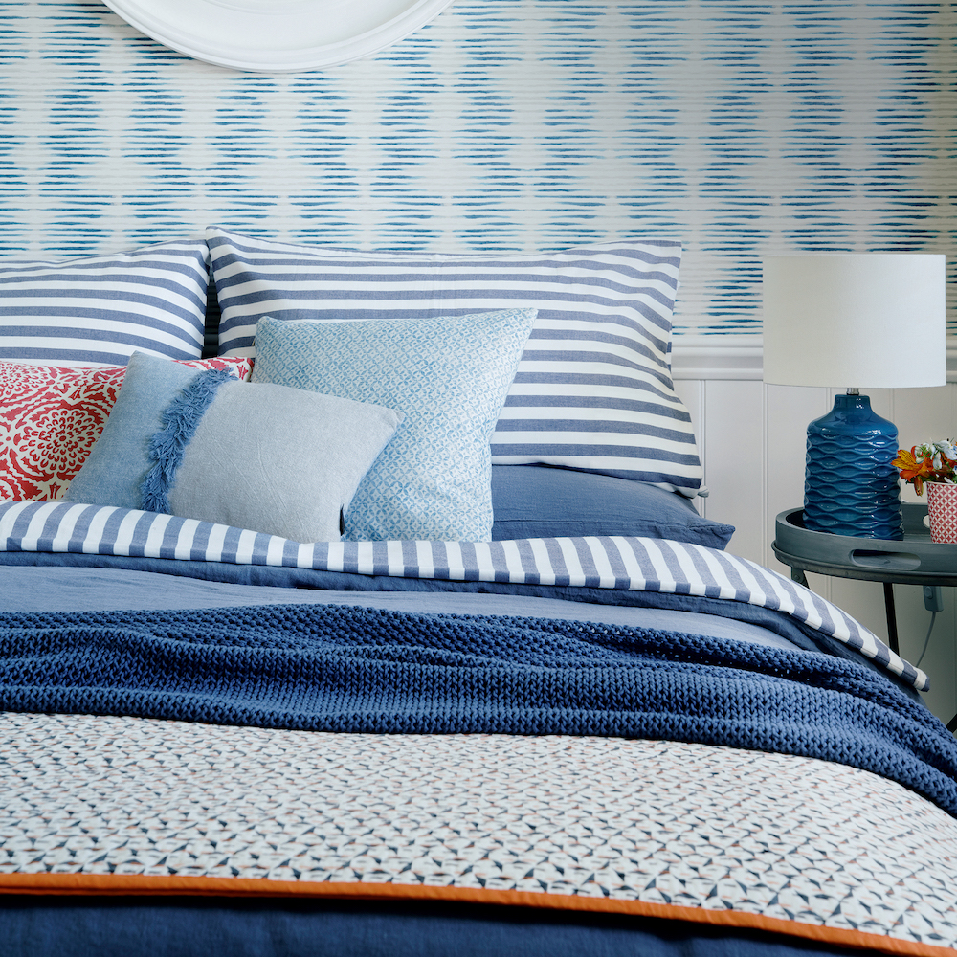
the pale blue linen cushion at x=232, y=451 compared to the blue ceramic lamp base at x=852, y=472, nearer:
The pale blue linen cushion.
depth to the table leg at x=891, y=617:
2.0 m.
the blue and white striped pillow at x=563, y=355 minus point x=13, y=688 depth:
0.8 m.
